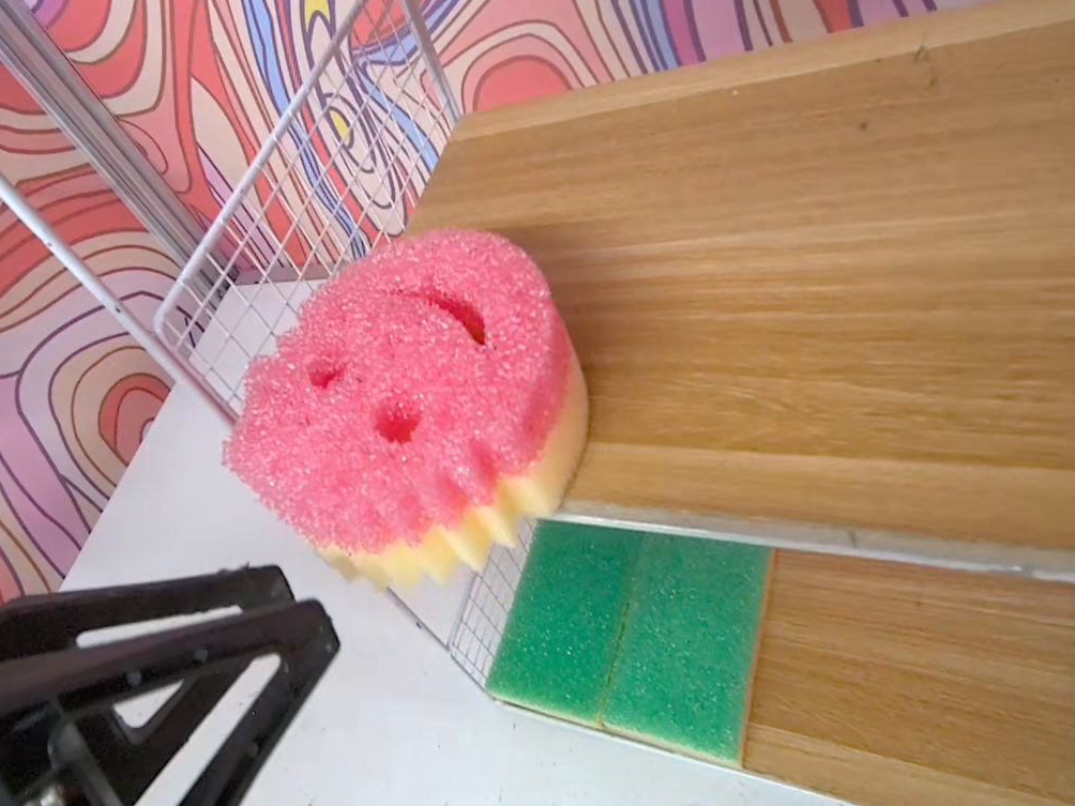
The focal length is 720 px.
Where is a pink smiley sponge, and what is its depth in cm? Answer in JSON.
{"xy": [410, 429], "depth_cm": 20.7}
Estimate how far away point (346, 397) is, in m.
0.21
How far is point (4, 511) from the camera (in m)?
0.69
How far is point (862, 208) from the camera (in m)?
0.22
